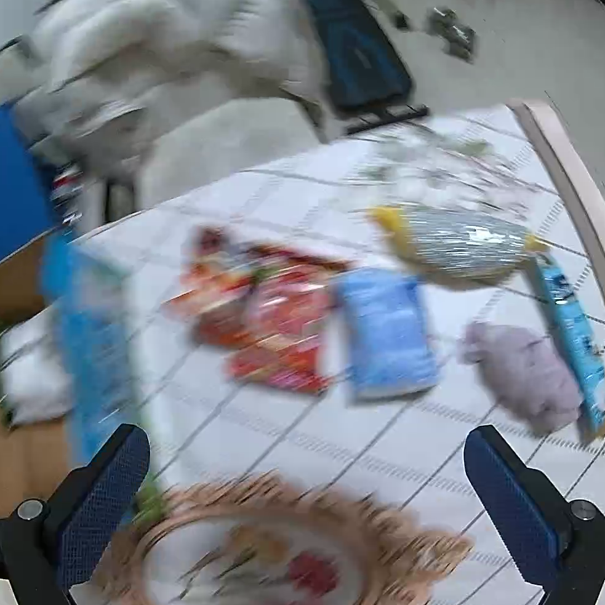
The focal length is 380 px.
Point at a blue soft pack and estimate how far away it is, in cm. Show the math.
Location: (392, 360)
Edge pixels: (372, 268), (398, 395)
Span in pixels = sqrt((398 - 372)^2 + (395 - 268)^2) = 130 px
Real span ≈ 9.6 cm
Depth = focal length * real span / span in pixels = 380 * 9.6 / 130 = 28.1 cm
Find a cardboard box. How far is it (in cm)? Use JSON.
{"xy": [19, 463], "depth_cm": 34.6}
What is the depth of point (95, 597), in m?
0.301
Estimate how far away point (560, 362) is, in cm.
23.8
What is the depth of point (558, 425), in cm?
23.9
